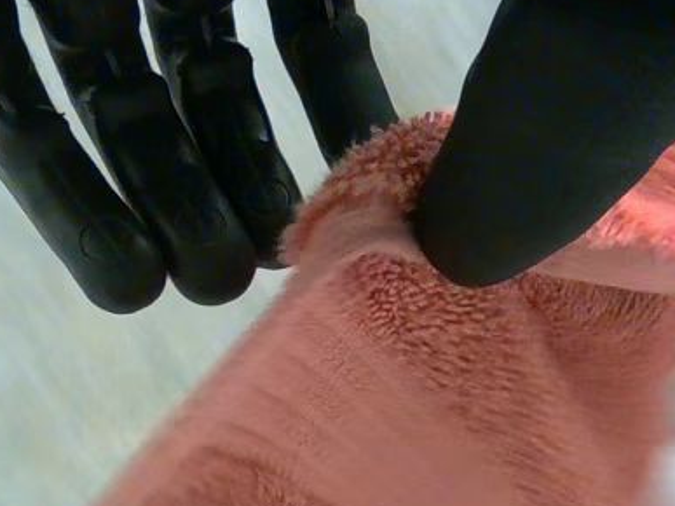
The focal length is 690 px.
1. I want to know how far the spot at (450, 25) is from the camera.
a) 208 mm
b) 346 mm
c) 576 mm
c
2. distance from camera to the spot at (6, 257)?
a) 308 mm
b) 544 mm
b
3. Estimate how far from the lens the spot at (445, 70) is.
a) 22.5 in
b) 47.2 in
a
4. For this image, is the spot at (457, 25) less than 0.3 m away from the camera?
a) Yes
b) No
b
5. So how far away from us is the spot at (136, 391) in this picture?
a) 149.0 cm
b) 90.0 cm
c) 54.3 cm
c
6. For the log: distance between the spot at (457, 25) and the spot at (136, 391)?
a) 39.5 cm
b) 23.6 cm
a
